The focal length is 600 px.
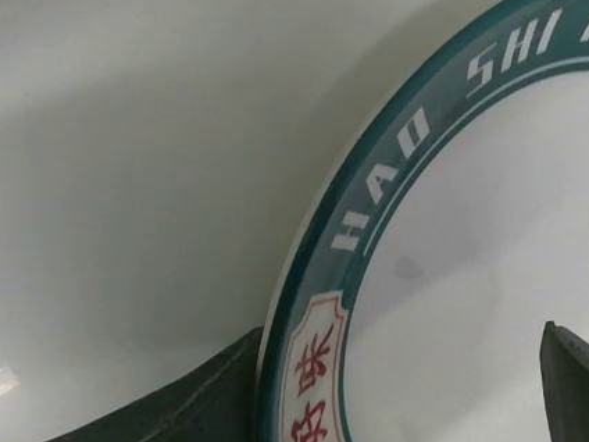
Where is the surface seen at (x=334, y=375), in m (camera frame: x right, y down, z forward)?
(0.011, 0.040, 0.155)

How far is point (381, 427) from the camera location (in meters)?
0.174

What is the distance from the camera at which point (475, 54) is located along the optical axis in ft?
0.442

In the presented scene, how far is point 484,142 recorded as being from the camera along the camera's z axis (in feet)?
0.501

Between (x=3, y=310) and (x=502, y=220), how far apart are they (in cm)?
12.2

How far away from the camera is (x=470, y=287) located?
0.559 ft

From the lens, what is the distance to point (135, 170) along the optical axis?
12.7cm

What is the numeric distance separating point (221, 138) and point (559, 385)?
0.086m

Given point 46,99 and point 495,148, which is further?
point 495,148

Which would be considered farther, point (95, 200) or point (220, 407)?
point (95, 200)

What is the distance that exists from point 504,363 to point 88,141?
5.43 inches

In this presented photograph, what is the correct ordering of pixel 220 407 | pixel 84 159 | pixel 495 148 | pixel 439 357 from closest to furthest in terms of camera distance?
pixel 220 407, pixel 84 159, pixel 495 148, pixel 439 357

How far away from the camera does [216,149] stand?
13.1cm

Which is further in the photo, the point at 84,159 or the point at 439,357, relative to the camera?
the point at 439,357

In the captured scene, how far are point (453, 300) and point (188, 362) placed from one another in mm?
74

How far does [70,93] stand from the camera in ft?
0.383

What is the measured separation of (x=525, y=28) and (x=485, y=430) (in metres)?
0.130

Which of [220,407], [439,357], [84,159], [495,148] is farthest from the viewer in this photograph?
[439,357]

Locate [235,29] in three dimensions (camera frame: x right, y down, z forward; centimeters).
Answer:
(-1.0, -3.6, 12.2)

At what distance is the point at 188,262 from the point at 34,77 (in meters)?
0.046

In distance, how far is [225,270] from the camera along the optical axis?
0.142 metres

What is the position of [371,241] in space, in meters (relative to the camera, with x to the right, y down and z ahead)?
(0.019, 0.005, 0.144)

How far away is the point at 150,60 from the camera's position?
0.391 ft
